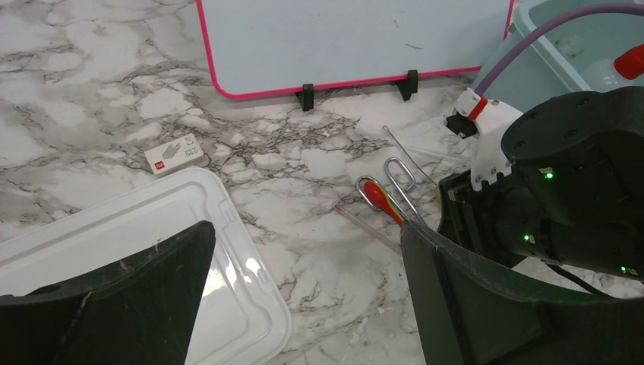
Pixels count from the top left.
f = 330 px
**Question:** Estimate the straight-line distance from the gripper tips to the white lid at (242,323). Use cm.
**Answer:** Approximately 21.7 centimeters.

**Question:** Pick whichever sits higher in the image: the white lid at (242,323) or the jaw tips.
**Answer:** The jaw tips.

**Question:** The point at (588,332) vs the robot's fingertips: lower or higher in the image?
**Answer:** Lower.

